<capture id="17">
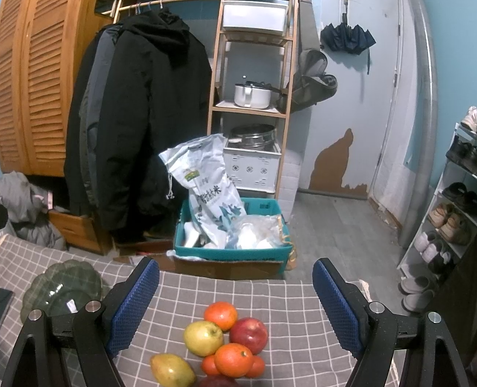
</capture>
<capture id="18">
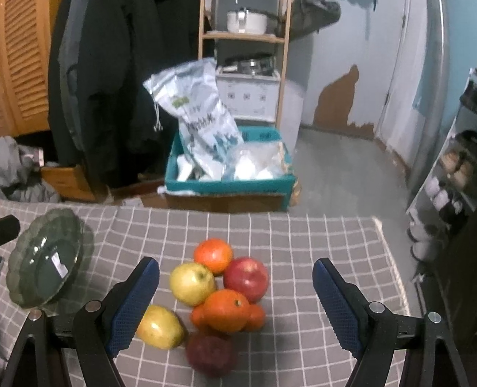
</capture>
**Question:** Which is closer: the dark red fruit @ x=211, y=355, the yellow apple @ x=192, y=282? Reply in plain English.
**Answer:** Depth-wise, of the dark red fruit @ x=211, y=355 and the yellow apple @ x=192, y=282, the nearer is the dark red fruit.

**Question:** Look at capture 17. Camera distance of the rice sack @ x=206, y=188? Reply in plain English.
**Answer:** The estimated depth of the rice sack @ x=206, y=188 from the camera is 28.0 inches.

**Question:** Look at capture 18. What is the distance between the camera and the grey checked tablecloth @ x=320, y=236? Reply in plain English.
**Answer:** In camera coordinates, the grey checked tablecloth @ x=320, y=236 has a depth of 17.0 inches.

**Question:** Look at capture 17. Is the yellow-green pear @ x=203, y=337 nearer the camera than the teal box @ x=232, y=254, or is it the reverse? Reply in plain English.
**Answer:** Between the teal box @ x=232, y=254 and the yellow-green pear @ x=203, y=337, the nearer to the camera turns out to be the yellow-green pear.

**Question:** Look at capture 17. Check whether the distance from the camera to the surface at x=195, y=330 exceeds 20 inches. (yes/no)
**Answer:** no

